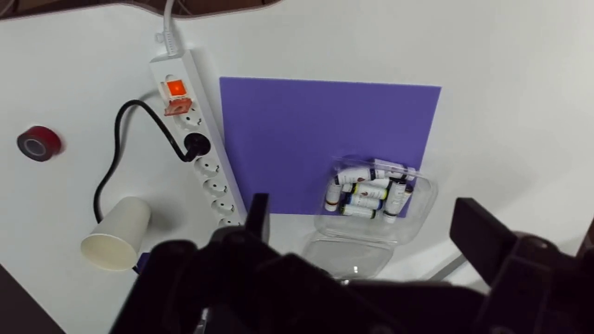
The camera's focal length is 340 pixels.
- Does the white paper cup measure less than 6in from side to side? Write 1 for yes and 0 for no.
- 1
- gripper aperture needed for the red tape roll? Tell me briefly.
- 2.3in wide.
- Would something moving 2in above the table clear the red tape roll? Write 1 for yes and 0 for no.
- 1
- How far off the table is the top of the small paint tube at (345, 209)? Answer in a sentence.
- Its top is 1.1in up.
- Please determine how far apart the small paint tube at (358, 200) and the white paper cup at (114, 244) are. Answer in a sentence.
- I get 16.3in.
